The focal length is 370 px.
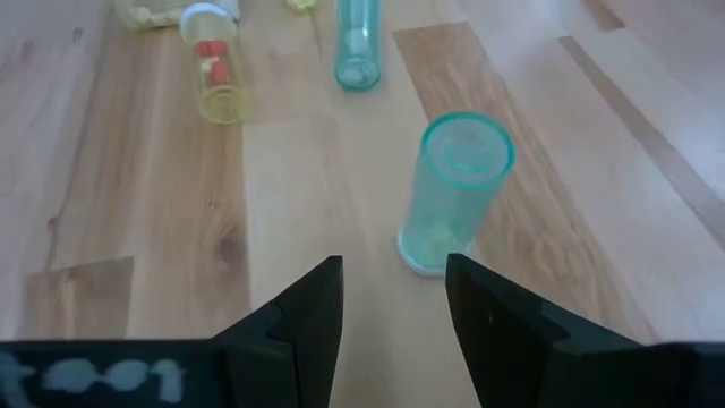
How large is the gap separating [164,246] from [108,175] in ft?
0.16

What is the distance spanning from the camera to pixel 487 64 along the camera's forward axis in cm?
19.5

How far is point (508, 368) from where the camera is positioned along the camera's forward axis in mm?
70

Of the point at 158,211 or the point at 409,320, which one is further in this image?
the point at 158,211

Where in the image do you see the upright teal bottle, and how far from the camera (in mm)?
[450,194], 94 mm

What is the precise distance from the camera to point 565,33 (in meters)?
0.21

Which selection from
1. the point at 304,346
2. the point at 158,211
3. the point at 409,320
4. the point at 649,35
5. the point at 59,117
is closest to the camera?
the point at 304,346

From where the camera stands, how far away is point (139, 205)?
0.500 feet

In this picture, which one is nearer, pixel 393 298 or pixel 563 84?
pixel 393 298

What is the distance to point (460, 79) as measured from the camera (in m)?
0.19

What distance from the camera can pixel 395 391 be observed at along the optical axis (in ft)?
0.38

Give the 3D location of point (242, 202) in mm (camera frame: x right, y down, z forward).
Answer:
(-51, -2, 153)

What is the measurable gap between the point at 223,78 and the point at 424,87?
0.10 meters

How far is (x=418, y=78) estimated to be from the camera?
0.624 ft

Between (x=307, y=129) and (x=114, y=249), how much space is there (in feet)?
0.31

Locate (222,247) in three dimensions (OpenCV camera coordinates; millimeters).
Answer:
(-55, 15, 142)

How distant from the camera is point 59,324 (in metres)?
0.13

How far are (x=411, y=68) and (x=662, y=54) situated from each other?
0.14 meters
